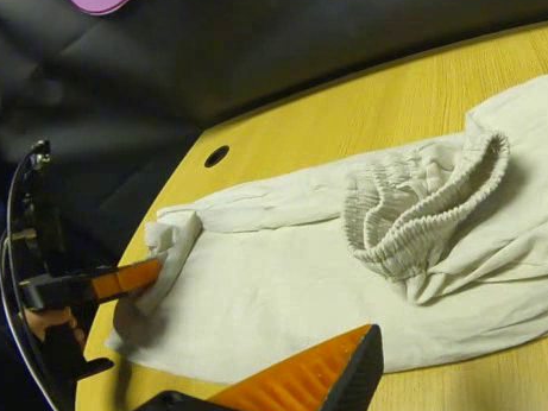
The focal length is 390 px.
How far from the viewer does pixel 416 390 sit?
0.21 metres

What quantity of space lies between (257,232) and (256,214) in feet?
0.08

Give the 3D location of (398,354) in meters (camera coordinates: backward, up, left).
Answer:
(-0.228, -0.114, -0.072)

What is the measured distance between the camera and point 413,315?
23.9 centimetres

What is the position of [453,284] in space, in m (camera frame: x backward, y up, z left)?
(-0.218, -0.060, -0.110)

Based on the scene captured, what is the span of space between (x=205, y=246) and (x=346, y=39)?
384 mm

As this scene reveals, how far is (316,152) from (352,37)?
21.1cm

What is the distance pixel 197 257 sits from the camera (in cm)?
48.0

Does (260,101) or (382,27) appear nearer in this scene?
(382,27)

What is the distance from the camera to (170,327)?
42.1 cm

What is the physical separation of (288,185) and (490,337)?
0.31 metres

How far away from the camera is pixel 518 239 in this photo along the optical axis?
188 millimetres

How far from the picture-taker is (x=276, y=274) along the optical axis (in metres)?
0.36

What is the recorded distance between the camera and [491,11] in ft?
1.30

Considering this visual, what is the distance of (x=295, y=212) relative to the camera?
1.318ft

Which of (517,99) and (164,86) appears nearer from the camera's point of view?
(517,99)

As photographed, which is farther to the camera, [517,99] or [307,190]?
[307,190]
